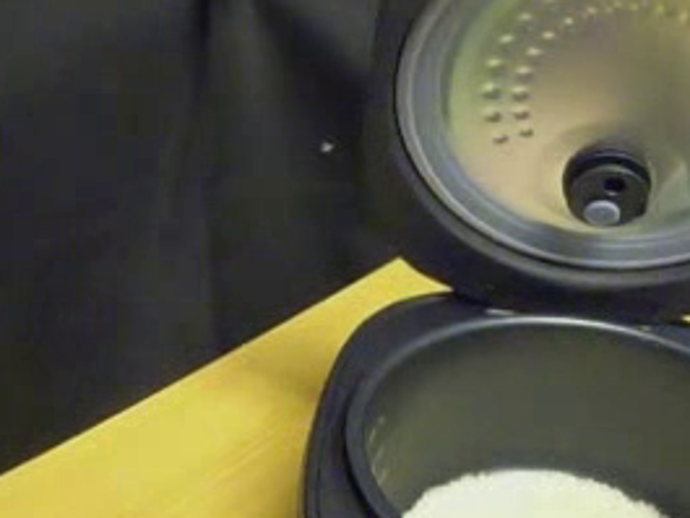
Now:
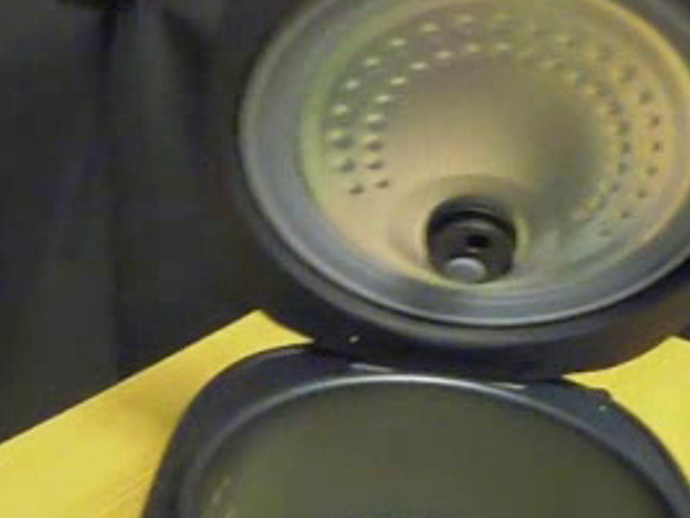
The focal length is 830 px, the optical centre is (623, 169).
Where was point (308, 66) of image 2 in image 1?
[464, 22]
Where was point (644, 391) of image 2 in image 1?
out of view
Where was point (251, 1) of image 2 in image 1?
out of view
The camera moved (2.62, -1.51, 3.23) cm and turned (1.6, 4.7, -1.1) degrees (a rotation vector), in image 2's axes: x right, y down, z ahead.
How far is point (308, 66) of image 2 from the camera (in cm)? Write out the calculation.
In image 1: (464, 22)
Lens distortion: too large to triangulate
Depth by eye ≈ 28.9 cm
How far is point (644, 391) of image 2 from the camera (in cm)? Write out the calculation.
In image 1: out of view, so can't triangulate
Depth by eye ≈ 67.0 cm
